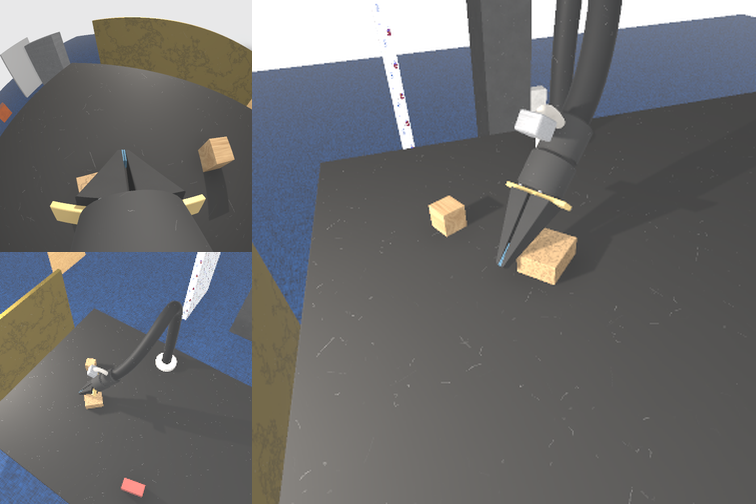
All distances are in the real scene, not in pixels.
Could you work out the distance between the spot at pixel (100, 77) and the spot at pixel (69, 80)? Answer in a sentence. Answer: The distance separating the spot at pixel (100, 77) and the spot at pixel (69, 80) is roughly 99 millimetres.
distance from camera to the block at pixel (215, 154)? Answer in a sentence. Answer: The estimated depth of the block at pixel (215, 154) from the camera is 128 millimetres.
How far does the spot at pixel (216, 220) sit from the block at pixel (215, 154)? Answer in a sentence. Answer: In the real scene, the block at pixel (215, 154) and the spot at pixel (216, 220) are separated by 104 millimetres, point to point.
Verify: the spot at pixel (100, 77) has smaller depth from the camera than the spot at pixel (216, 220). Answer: no
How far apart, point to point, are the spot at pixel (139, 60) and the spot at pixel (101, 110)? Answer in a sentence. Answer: The spot at pixel (139, 60) and the spot at pixel (101, 110) are 384 millimetres apart.
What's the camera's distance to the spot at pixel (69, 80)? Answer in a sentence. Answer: The distance between the lens and the spot at pixel (69, 80) is 310 millimetres.
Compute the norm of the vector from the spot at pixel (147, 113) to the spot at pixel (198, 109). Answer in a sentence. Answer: The spot at pixel (147, 113) and the spot at pixel (198, 109) sit about 114 millimetres from each other.
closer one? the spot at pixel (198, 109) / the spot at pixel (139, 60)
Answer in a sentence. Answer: Out of the spot at pixel (198, 109) and the spot at pixel (139, 60), closest to the camera is the spot at pixel (198, 109).
